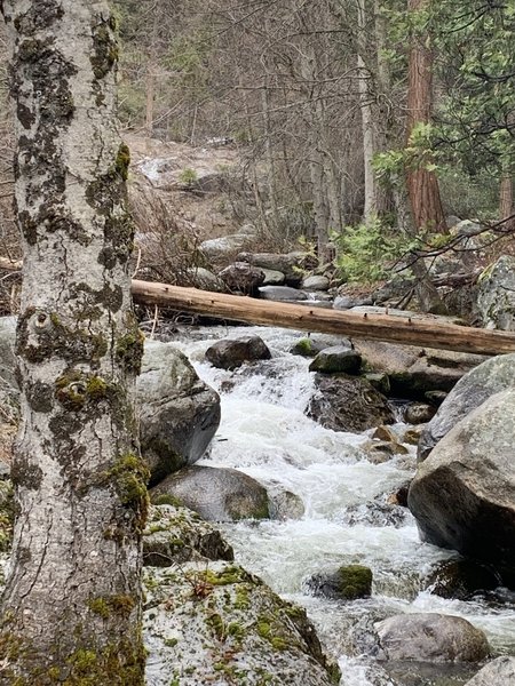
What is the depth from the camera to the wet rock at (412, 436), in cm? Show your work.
Edge pixels: (402, 436), (420, 436)
Actual span across the line of sight ≈ 23.6 cm
Apparent span = 420 − 402 = 18 px
Focal length ≈ 710 px
Distance from the camera = focal length × actual span ÷ apparent span = 710 × 23.6 ÷ 18 = 930.9 cm
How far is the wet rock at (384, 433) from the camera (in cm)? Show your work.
Edge pixels: (372, 434), (398, 438)
Actual span across the line of sight ≈ 34.3 cm
Apparent span = √((398 − 372)² + (438 − 434)²) = 26 px
Distance from the camera = focal length × actual span ÷ apparent span = 710 × 34.3 ÷ 26 = 936.7 cm
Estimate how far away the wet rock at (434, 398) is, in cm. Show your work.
Edge pixels: (424, 395), (447, 395)
Actual span across the line of sight ≈ 33.1 cm
Apparent span = 447 − 424 = 23 px
Distance from the camera = focal length × actual span ÷ apparent span = 710 × 33.1 ÷ 23 = 1021.8 cm
